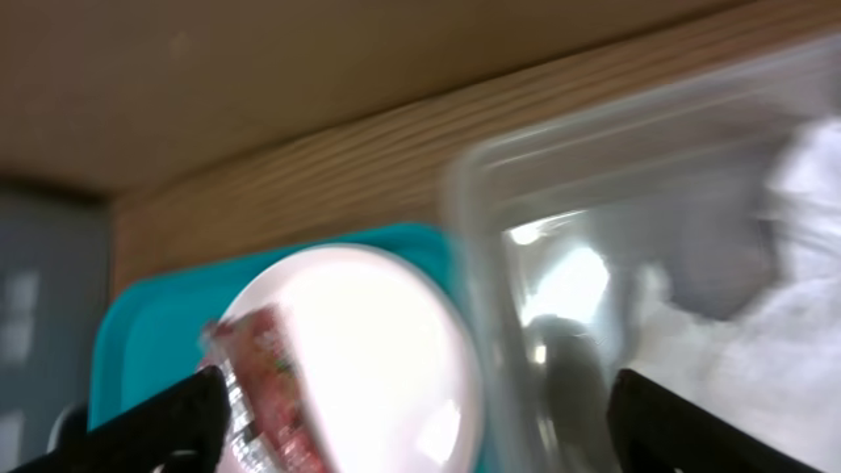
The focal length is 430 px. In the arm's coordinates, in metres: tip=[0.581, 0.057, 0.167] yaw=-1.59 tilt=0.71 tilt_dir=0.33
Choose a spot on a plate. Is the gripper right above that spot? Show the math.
Plate: pixel (369, 355)
Going straight down, the gripper lands at: (492, 360)
Error right in the picture ≈ -0.080 m
Error up in the picture ≈ -0.001 m
Picture right, in the arm's axes = (cos(yaw), sin(yaw)) = (cos(-1.59), sin(-1.59)) = (-0.019, -1.000)
Picture up, in the arm's axes = (-sin(yaw), cos(yaw)) = (1.000, -0.019)
Move = error right × picture right + error up × picture up = -0.080 × (-0.019, -1.000) + (-0.001) × (1.000, -0.019) = (0.001, 0.080) m
New position = tip + move = (0.581, 0.057) + (0.001, 0.080) = (0.582, 0.137) m
Distance to move = √(0.001² + 0.080²) = 0.080 m
Lined up (within 0.02 m)? 0.080 ≥ 0.02, so no
